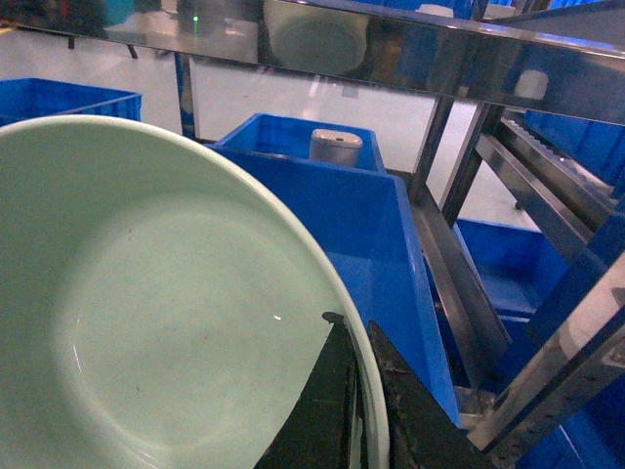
camera range to the point at (x=495, y=113):
944 millimeters
more remote of the pale canister at (x=335, y=149) and the point at (x=492, y=412):
the pale canister at (x=335, y=149)
closer one (the point at (x=227, y=150), the green bowl at (x=156, y=313)):
the green bowl at (x=156, y=313)
foreground pick, the point at (x=363, y=350) vs the point at (x=372, y=249):
the point at (x=363, y=350)
estimated depth of the point at (x=312, y=454):
60 millimeters
